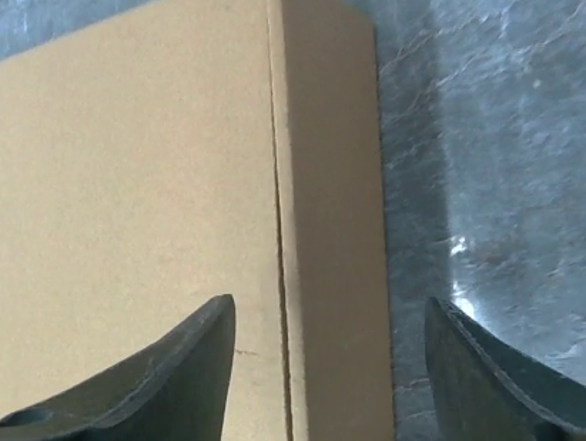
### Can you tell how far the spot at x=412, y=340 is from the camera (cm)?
20.9

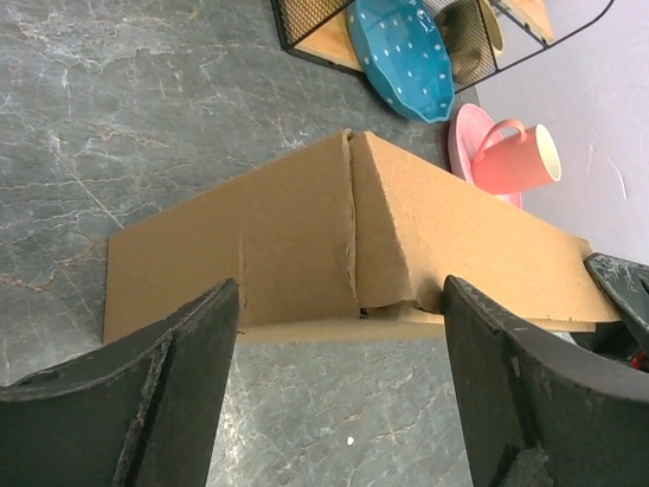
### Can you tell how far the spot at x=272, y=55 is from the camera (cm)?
41.3

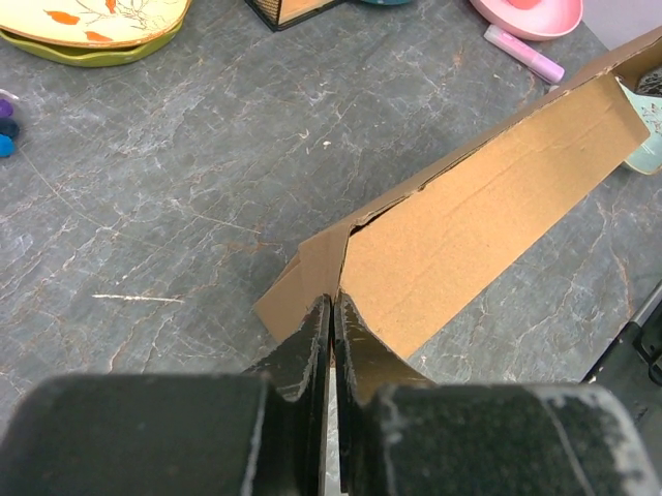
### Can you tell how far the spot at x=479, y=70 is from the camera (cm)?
51.8

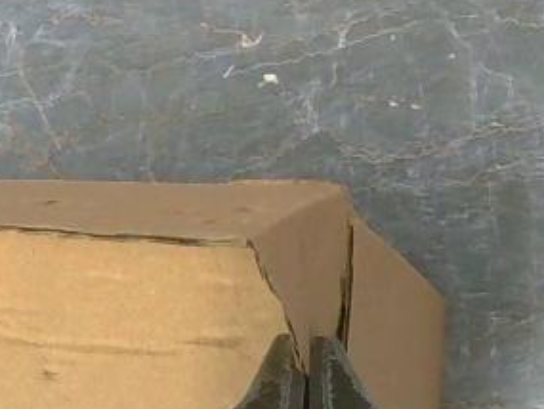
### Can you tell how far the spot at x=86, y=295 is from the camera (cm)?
17.1

